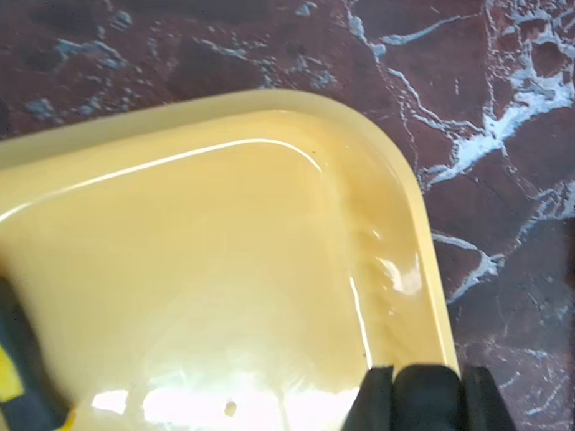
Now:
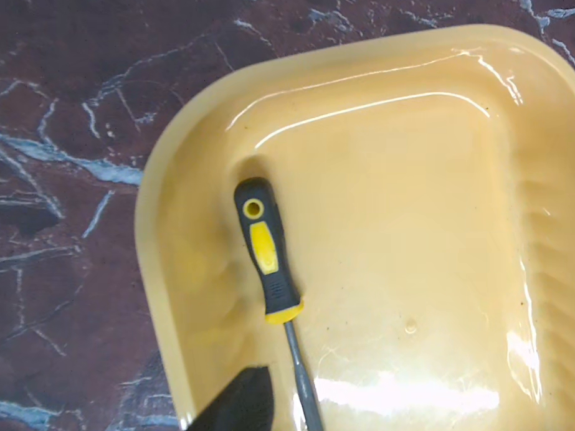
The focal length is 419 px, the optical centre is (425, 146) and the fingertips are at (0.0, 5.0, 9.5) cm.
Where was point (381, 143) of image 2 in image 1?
[177, 205]
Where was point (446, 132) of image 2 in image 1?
[269, 181]
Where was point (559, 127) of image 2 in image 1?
[379, 188]
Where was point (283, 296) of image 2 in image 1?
[39, 420]
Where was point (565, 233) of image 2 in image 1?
[398, 291]
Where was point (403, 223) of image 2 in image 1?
[214, 295]
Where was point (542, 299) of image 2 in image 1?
[383, 348]
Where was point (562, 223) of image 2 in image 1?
[394, 281]
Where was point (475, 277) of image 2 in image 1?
[308, 339]
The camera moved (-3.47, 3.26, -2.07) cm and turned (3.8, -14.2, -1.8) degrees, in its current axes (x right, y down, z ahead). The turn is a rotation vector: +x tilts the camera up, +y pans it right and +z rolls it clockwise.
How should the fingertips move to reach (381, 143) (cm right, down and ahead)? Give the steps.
Same point in image 1: (177, 205)
Lens distortion: small
Corrected for the turn = (177, 205) rotated by (-3.8, 14.2, 1.8) degrees = (298, 220)
Disparity in x = 298 - 381 = -83 px
Pixels from centre = 298 - 425 = -127 px
Depth = (focal length * move right - pixels from centre * move ahead) / disparity = (419 * (-3.47) - (-127) * (-2.07)) / (-83) = (-1453.93 - 262.89) / (-83) = -1716.82 / (-83) = 20.7 cm
Right of the camera = (x - centre x) * depth / focal length = (381 - 425) * 20.7 / 419 = -2.2 cm
Down from the camera = (y - centre y) * depth / focal length = (143 - 146) * 20.7 / 419 = -0.1 cm
From the fingertips = (right, down, depth) - fingertips = (-2.2, -0.1, 20.7) - (0.0, 5.0, 9.5) = (-2.2, -5.1, 11.2) cm
Would the fingertips close on that exact spot? no
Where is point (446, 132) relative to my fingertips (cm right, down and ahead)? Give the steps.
Same point in image 1: (269, 181)
Lens distortion: small
Corrected for the turn = (269, 181) rotated by (-3.8, 14.2, 1.8) degrees = (377, 203)
Disparity in y = 203 - 132 = 71 px
Pixels from centre = 203 - 146 = 57 px
Depth = (focal length * move down - pixels from centre * move ahead) / disparity = (419 * 3.26 - 57 * (-2.07)) / 71 = (1365.94 - (-117.99)) / 71 = 1483.93 / 71 = 20.9 cm
Right of the camera = (x - centre x) * depth / focal length = (446 - 425) * 20.9 / 419 = 1.0 cm
Down from the camera = (y - centre y) * depth / focal length = (132 - 146) * 20.9 / 419 = -0.7 cm
From the fingertips = (right, down, depth) - fingertips = (1.0, -0.7, 20.9) - (0.0, 5.0, 9.5) = (1.0, -5.7, 11.4) cm
Would the fingertips close on that exact spot? no
